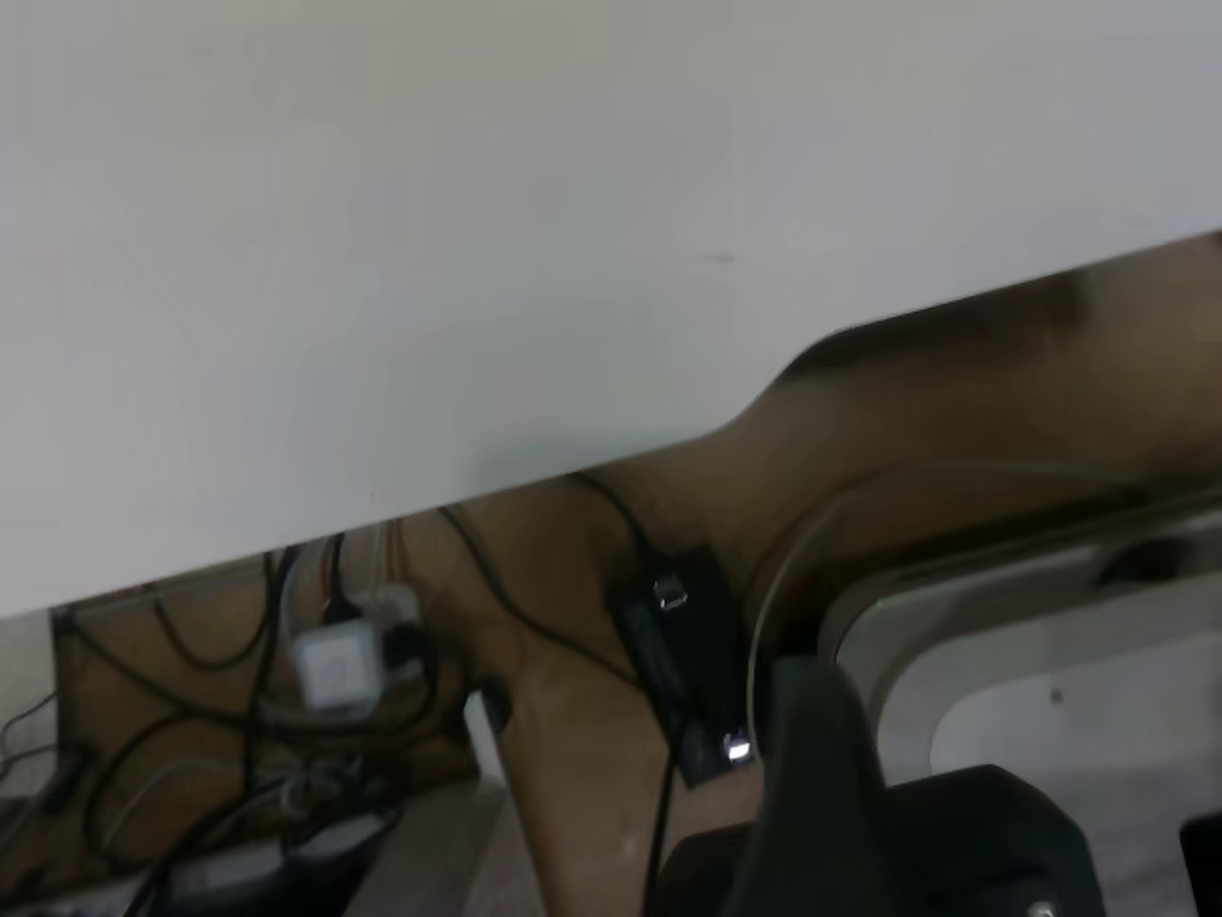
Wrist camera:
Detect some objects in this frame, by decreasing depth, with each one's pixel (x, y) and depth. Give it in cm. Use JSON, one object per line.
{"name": "black cable", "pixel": [92, 839], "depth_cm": 99.5}
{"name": "white cable", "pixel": [226, 767], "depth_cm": 98.8}
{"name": "black cable", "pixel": [237, 721], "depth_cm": 98.5}
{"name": "white cable", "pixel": [296, 788], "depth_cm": 98.3}
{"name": "black cable", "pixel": [189, 656], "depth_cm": 98.3}
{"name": "white cable", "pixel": [281, 715], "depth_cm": 98.2}
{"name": "black cable", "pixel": [485, 568], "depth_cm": 95.6}
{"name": "white power plug", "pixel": [337, 665], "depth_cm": 95.3}
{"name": "black cable", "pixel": [648, 553], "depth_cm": 95.3}

